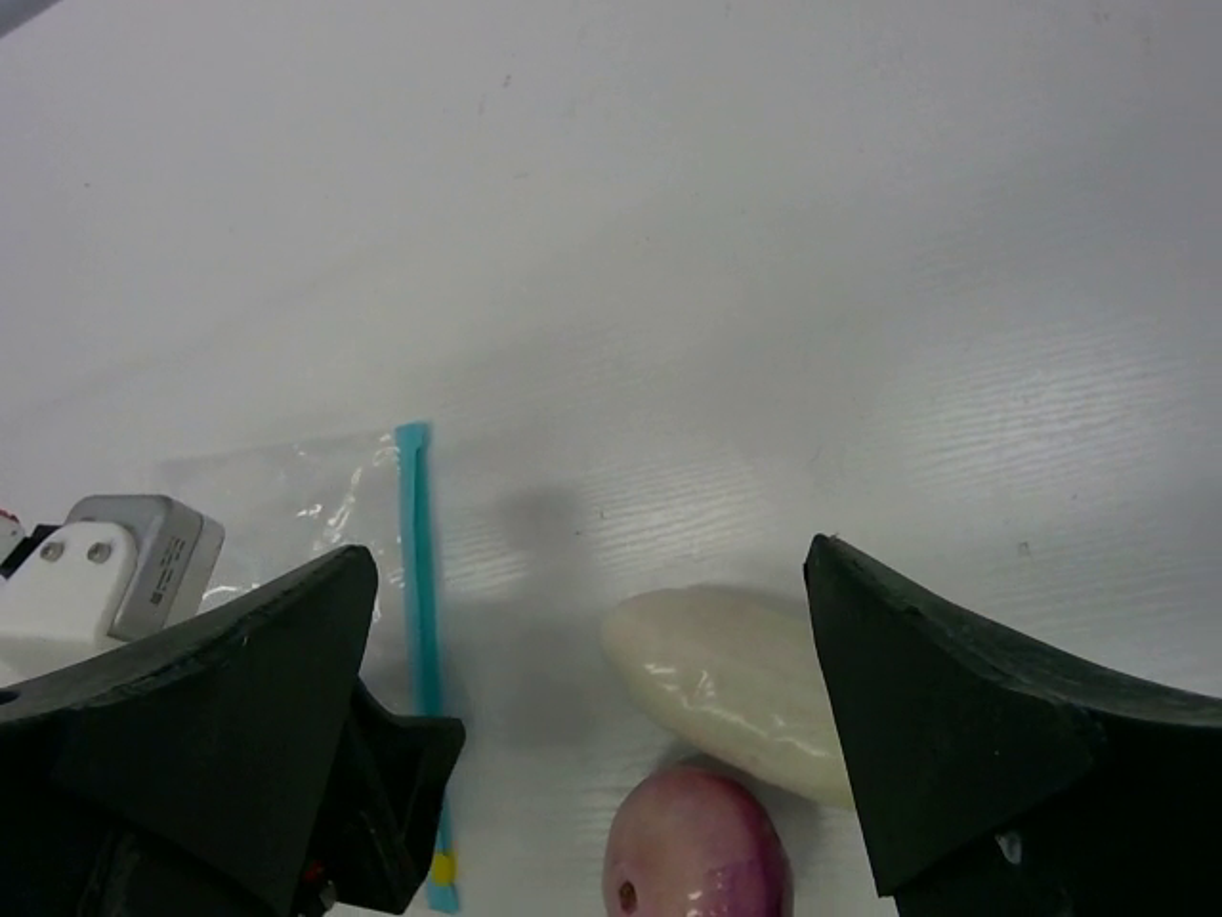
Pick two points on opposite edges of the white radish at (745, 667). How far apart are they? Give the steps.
True span ~ 5.5 cm
Edges: (712, 755), (768, 610)
Apparent span = sqrt((768 - 712)**2 + (755 - 610)**2) = 155 px
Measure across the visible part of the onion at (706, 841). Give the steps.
True span ~ 6.2 cm
Edges: (608, 841), (779, 841)
Apparent span = 779 - 608 = 171 px
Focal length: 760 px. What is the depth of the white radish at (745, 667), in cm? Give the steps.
Distance = focal length * true span / apparent span = 760 * 5.5 / 155 = 27.0 cm
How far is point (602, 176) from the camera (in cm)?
34.5
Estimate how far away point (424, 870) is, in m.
0.27
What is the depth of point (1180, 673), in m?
0.25
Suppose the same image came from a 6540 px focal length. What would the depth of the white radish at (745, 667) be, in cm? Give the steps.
Distance = focal length * true span / apparent span = 6540 * 5.5 / 155 = 232.1 cm
